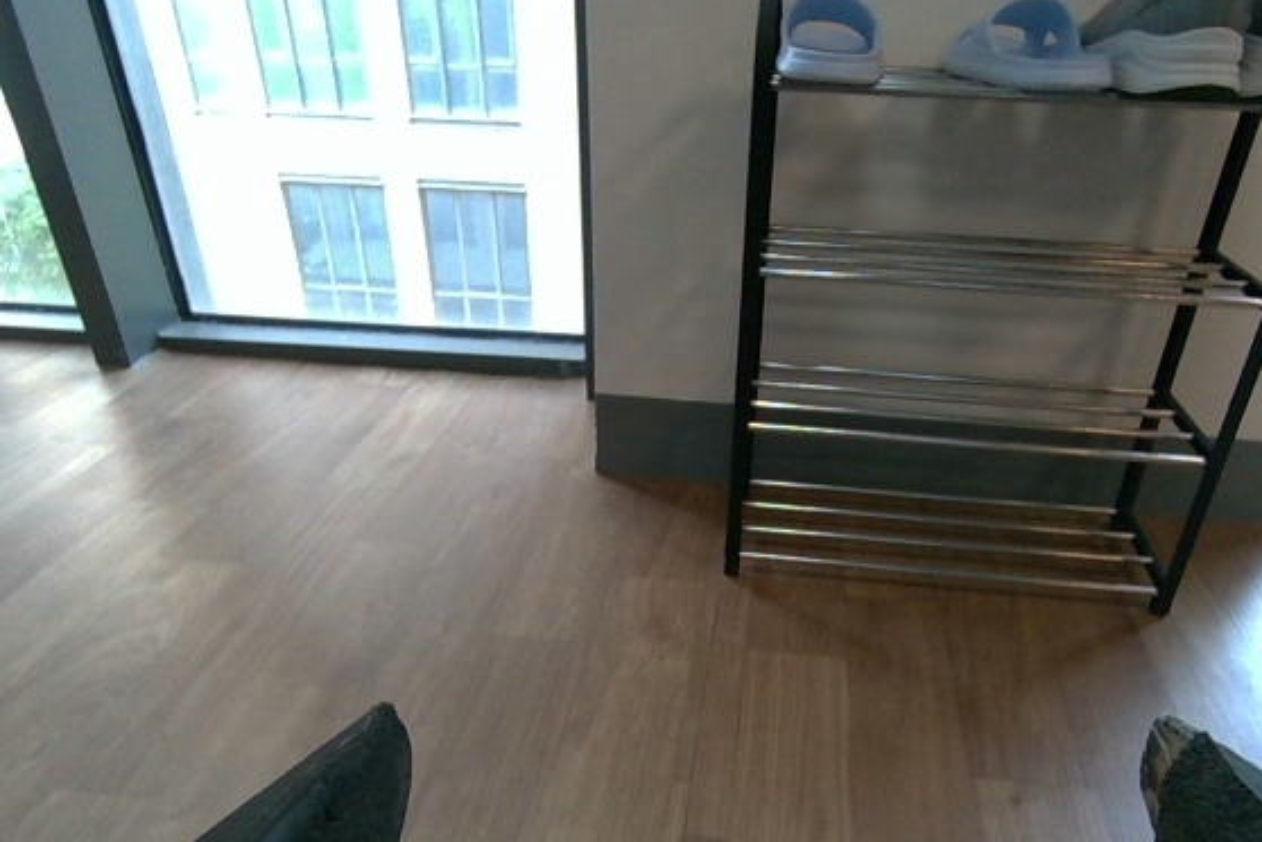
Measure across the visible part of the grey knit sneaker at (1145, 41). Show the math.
Real size: about 12.8 cm
Edge pixels: (1084, 41), (1242, 41)
Apparent size = 1242 - 1084 = 158 px
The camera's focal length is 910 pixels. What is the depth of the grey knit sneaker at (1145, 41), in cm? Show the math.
Distance = focal length * real size / apparent size = 910 * 12.8 / 158 = 73.7 cm
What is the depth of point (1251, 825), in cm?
8.0
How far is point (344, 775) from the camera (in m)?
0.09
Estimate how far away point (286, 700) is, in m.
0.85
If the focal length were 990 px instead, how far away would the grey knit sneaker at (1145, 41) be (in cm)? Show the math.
Distance = focal length * real size / apparent size = 990 * 12.8 / 158 = 80.2 cm
